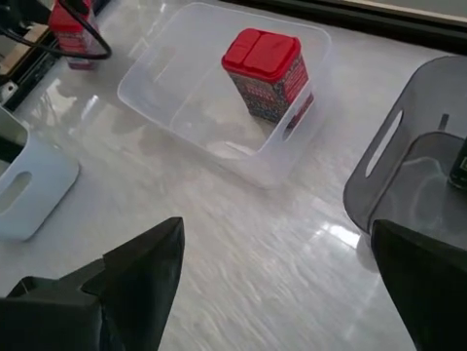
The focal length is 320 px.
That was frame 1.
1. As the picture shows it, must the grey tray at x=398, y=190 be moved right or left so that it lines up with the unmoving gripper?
Left.
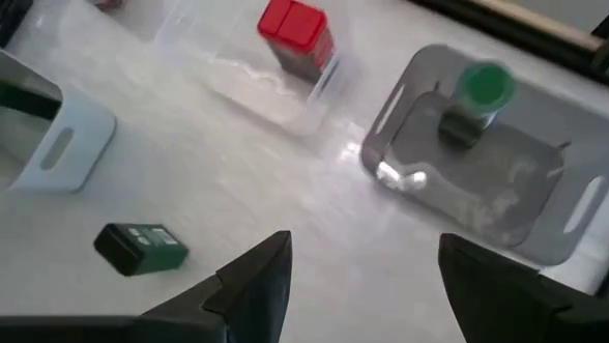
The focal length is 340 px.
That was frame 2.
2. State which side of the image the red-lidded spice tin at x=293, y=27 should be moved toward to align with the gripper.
Right.
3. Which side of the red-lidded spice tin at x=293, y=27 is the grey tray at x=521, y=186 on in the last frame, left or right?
Right.
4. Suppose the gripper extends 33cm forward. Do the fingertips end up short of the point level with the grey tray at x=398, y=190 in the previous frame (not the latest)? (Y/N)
N.
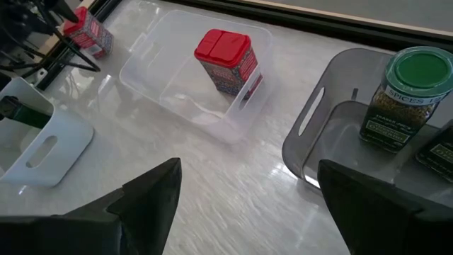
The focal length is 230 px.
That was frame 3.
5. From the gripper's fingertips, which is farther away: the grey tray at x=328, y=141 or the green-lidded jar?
The grey tray.
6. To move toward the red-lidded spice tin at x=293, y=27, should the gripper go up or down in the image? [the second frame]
Up.
